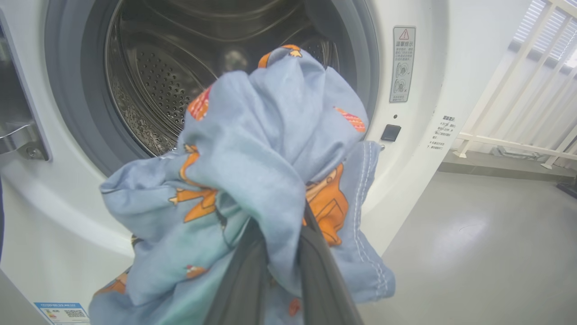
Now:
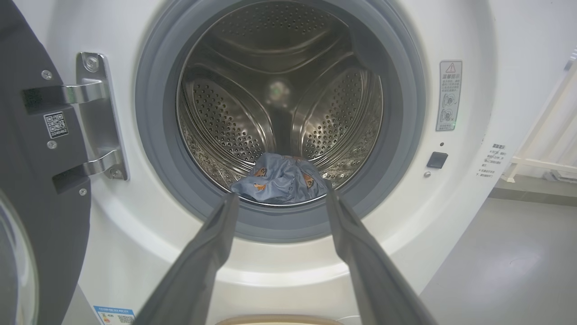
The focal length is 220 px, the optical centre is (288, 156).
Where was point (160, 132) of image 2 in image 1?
[80, 102]
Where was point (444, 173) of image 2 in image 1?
[397, 145]
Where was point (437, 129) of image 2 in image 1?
[391, 100]
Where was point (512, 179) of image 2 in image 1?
[464, 155]
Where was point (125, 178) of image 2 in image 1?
[46, 158]
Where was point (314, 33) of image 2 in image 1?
out of view
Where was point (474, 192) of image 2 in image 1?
[425, 164]
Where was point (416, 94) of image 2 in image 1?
[369, 62]
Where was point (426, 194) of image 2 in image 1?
[380, 167]
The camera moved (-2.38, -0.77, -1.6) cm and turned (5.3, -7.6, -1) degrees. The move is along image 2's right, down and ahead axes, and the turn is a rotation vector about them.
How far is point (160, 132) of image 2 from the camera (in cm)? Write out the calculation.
Match in image 1: (80, 102)
Lens distortion: too large to triangulate
Depth ≈ 23.6 cm
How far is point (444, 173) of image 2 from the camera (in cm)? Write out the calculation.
Match in image 1: (397, 145)
Lens distortion: small
Without the rotation = (397, 145) rotated by (-5.3, 7.6, 1) degrees = (436, 168)
Shift in x = 436 - 444 = -8 px, too small to triangulate
Depth ≈ 28.6 cm
